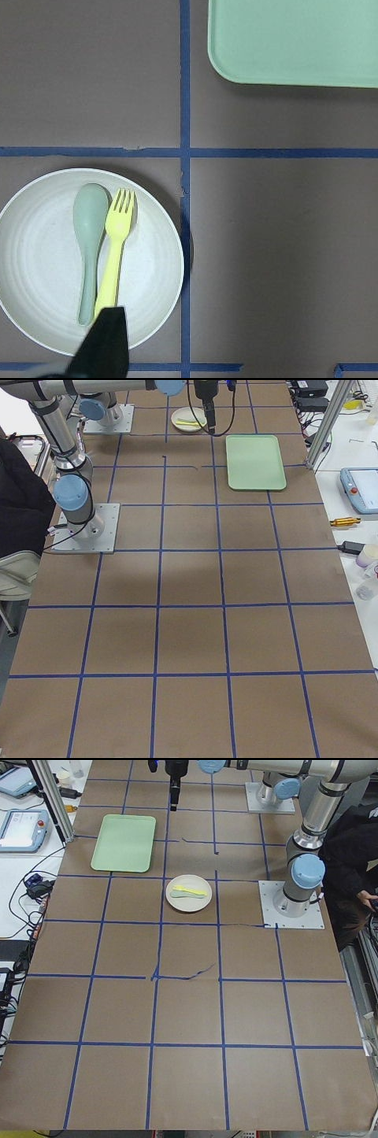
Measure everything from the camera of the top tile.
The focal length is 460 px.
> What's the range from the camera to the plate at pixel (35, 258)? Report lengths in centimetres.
50.4 cm
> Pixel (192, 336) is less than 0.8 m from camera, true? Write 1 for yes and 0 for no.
1
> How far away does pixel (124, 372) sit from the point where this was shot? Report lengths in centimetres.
14.2 cm
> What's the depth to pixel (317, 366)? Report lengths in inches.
19.4 in
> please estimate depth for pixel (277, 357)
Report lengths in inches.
19.5 in
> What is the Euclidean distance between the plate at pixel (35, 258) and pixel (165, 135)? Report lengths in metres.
0.191 m
